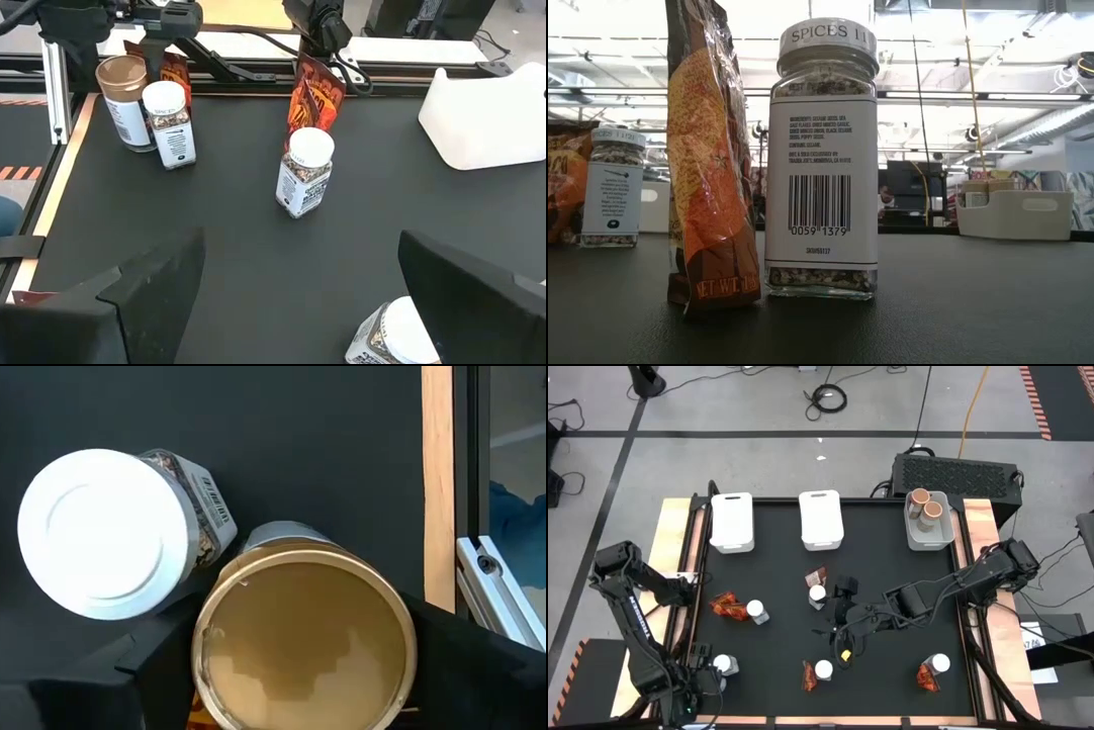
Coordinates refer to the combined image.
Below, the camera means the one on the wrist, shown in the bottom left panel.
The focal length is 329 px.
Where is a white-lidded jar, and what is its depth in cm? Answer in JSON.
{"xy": [102, 532], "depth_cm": 8.1}
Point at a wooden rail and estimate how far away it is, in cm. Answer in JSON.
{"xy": [438, 477], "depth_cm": 18.4}
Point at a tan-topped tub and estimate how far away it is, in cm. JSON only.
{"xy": [305, 634], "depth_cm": 8.2}
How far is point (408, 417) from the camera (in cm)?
17.8
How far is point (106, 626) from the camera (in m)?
0.195
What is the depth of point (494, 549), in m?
0.185
